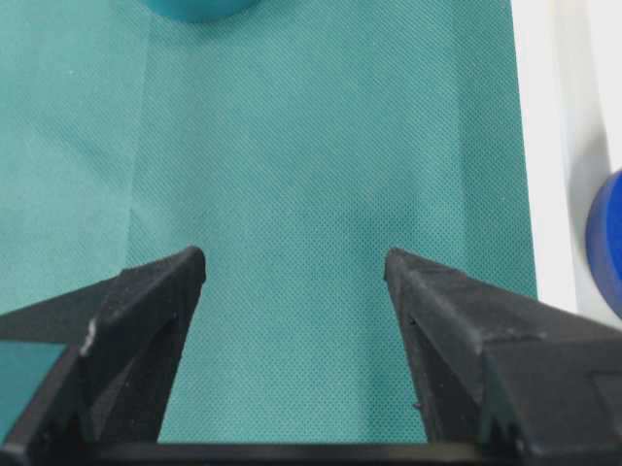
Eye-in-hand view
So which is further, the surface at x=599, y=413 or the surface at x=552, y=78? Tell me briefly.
Looks like the surface at x=552, y=78.

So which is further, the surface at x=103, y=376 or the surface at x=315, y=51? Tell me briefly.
Looks like the surface at x=315, y=51.

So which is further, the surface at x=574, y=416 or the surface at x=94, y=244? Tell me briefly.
Looks like the surface at x=94, y=244.

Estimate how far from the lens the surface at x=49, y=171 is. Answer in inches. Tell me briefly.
Approximately 10 in.

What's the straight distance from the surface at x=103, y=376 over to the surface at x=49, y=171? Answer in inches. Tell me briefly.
7 in

